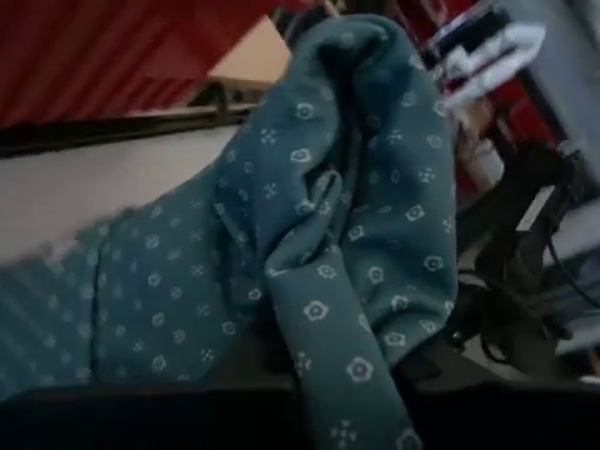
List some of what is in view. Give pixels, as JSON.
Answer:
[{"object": "gathered cloth", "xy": [320, 238]}]

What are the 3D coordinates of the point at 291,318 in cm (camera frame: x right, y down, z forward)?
(-0.1, 1.7, 7.2)

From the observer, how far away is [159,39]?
343 millimetres

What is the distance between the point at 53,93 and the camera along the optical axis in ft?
1.075

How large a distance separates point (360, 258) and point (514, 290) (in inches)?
17.98

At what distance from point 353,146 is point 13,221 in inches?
12.80

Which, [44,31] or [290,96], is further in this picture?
[44,31]

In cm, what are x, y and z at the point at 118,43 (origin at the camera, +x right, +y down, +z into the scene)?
(-14.3, -14.2, 31.6)

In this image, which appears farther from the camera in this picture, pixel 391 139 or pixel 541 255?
pixel 541 255

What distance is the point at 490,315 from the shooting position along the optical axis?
455 mm

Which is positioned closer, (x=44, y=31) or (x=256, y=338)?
(x=256, y=338)

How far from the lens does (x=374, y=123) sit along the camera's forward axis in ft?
0.317

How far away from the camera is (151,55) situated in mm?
360

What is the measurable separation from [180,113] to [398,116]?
48.2 centimetres

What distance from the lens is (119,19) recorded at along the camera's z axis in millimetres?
292

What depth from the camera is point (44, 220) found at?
33.8 cm

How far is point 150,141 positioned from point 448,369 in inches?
19.11

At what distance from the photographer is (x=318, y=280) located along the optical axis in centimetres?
7.6
